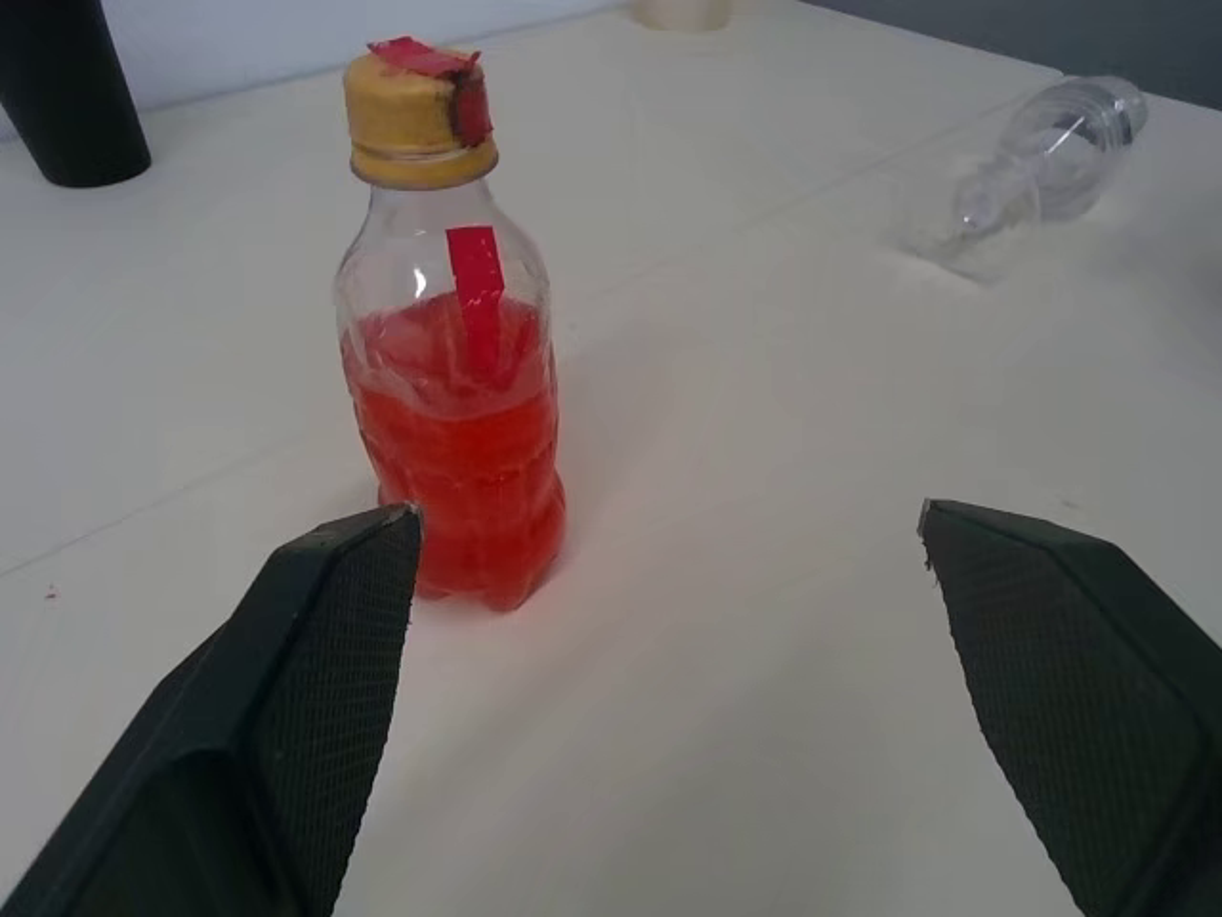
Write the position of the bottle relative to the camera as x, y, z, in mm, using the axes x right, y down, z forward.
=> -41, -42, 176
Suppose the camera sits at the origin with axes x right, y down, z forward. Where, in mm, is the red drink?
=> -42, -8, 196
